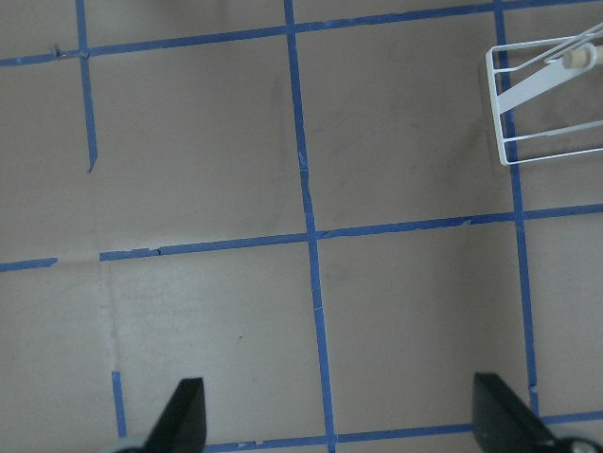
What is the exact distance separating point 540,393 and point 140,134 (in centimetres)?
54.8

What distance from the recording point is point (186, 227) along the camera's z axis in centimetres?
50.9

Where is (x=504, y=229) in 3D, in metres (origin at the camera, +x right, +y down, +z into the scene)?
(0.229, 0.004, 0.497)

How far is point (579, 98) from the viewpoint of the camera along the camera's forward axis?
19.30 inches

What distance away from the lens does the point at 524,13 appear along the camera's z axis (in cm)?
48.9

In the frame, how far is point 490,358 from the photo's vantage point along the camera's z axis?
19.77 inches

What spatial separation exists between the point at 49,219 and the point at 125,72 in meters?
0.192

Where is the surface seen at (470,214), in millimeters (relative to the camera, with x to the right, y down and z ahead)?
(192, -13, 498)

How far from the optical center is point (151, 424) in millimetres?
518

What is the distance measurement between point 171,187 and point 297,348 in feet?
0.774

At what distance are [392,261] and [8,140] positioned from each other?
0.468 metres

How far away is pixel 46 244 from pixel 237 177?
237 mm

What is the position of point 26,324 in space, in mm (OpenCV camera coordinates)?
(-324, 116, 519)

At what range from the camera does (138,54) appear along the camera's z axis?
0.505 metres

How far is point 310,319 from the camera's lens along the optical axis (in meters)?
0.507

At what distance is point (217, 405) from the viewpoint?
0.514 metres

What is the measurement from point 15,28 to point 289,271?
425mm

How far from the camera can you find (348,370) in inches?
19.99
